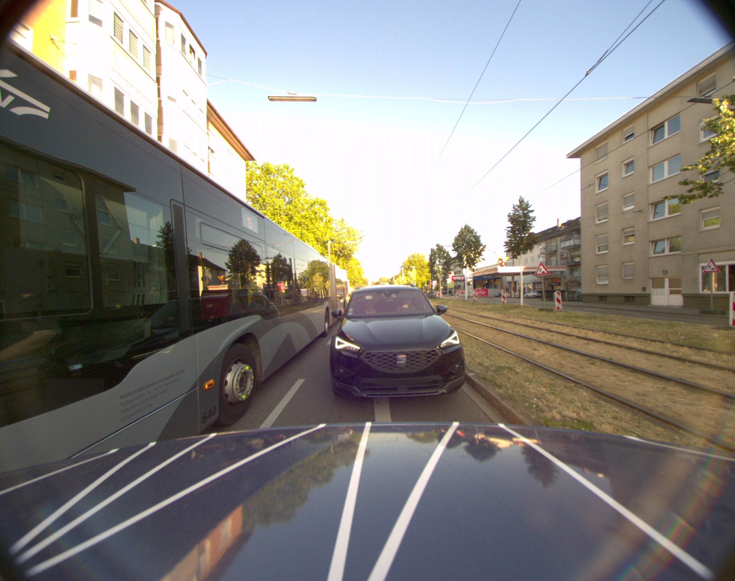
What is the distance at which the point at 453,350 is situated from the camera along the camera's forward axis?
335 centimetres

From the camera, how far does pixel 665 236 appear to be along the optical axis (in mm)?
17841

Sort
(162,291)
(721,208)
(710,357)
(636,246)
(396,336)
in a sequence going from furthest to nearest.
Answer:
(636,246)
(721,208)
(710,357)
(396,336)
(162,291)

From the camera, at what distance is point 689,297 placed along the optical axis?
1653 cm

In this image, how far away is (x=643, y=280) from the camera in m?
19.2

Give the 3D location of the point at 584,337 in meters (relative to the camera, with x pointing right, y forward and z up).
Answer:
(6.90, 8.26, -1.41)

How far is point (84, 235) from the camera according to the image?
1562mm

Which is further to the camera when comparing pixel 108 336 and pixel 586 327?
pixel 586 327

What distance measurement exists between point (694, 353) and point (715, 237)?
16.5 meters

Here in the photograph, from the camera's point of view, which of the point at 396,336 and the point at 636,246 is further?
the point at 636,246

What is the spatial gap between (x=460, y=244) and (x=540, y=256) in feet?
129

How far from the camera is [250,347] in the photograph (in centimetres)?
349

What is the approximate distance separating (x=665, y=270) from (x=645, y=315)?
6.53 meters

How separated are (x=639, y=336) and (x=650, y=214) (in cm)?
1760

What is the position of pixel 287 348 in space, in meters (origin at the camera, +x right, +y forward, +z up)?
(-1.55, 4.95, -1.05)

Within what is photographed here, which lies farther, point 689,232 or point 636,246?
point 636,246

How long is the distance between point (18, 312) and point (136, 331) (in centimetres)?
53

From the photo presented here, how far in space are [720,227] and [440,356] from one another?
23.3 meters

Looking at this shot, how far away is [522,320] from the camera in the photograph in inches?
498

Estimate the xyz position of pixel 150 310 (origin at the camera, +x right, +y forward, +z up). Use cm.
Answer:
(-164, 194, -13)

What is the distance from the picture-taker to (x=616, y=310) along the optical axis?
18.3 metres

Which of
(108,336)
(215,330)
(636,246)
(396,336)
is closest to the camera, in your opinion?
(108,336)

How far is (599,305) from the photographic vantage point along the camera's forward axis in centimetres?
2168
